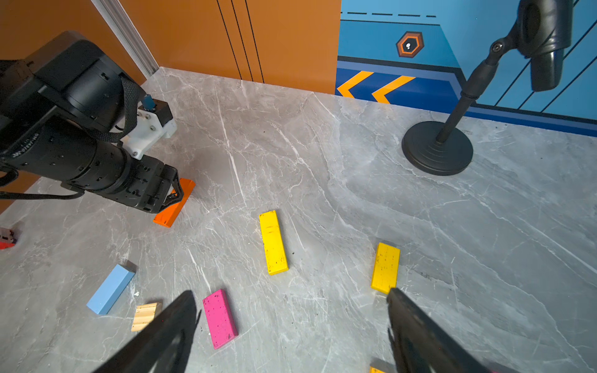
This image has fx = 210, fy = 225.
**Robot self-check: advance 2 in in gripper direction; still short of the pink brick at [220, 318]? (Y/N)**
Y

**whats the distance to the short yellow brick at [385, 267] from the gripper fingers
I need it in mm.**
243

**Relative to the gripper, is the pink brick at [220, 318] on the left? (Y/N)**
Y

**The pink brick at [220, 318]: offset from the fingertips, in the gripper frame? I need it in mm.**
97 left, 190 down, 111 forward

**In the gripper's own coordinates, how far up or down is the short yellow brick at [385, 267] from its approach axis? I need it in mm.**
142 down

